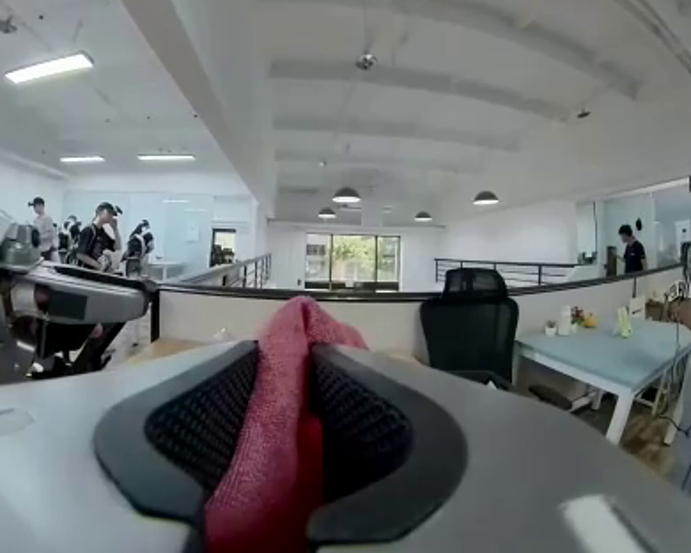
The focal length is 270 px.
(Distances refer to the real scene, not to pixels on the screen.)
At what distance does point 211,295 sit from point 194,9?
4.618 feet

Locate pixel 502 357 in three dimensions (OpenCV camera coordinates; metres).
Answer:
(0.784, 0.420, 1.311)

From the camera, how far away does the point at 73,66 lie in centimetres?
112.0

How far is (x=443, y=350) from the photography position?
4.339 ft

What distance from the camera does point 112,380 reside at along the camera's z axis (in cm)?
6.1

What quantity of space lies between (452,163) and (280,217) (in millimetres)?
4480

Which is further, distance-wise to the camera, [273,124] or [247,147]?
[273,124]

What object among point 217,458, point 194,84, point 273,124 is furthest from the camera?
point 273,124

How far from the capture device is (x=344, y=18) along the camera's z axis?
2039mm

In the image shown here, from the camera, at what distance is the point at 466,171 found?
656.2 cm

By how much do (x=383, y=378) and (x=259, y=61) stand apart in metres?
3.781

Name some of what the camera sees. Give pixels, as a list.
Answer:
- pink cloth (275, 467)

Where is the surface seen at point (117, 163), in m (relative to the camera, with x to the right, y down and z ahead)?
(-4.814, -2.225, 4.044)

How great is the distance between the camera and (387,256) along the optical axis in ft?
22.646

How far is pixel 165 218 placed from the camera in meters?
4.669

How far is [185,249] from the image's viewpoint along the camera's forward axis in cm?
484.9

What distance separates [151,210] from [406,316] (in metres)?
5.558

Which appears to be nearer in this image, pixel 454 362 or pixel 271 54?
pixel 454 362
